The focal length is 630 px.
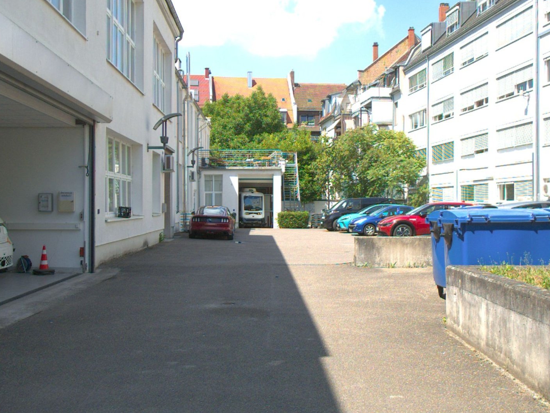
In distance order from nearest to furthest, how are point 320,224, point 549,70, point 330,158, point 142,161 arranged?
point 142,161 < point 549,70 < point 320,224 < point 330,158

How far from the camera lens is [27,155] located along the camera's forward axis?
13.7 m

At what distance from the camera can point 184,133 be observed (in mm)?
34569

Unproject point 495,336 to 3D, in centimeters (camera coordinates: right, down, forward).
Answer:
(205, 115, 589)

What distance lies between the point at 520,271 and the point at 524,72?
33.1 metres

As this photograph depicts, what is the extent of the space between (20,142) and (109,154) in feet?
11.4

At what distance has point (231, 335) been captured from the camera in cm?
719

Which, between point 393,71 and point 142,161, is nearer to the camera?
point 142,161

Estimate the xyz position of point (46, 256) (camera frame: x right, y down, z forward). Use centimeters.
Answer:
(-493, 102, 1346)

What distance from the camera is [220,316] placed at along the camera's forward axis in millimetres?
8419

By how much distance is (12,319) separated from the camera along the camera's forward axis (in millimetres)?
7983

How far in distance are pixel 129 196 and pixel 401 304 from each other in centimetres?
1207

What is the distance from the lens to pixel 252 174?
43.8m

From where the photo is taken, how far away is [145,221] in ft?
65.7

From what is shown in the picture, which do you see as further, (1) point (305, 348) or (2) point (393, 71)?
(2) point (393, 71)

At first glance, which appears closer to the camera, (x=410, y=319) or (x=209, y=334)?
(x=209, y=334)

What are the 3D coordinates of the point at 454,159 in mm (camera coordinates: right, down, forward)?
(12835, -3212, 45138)

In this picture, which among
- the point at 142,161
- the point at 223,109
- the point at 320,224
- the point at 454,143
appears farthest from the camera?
the point at 223,109

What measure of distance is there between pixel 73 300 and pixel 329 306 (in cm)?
404

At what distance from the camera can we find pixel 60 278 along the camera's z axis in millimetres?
12826

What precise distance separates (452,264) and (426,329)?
105cm

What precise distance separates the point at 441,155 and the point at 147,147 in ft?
106

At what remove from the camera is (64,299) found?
392 inches
